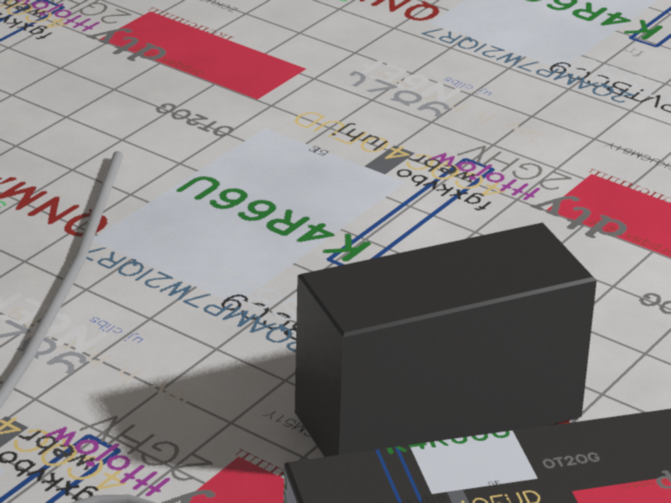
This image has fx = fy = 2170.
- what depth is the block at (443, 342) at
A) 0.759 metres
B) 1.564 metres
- A
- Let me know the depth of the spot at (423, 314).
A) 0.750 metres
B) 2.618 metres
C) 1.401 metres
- A
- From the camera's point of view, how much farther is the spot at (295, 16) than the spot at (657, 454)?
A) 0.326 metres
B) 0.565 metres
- B
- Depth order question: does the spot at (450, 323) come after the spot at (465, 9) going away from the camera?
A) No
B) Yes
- A
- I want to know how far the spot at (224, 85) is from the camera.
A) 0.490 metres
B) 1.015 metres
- B
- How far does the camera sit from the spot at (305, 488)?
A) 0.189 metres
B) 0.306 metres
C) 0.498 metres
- C
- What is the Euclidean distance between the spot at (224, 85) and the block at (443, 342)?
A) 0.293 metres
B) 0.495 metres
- A
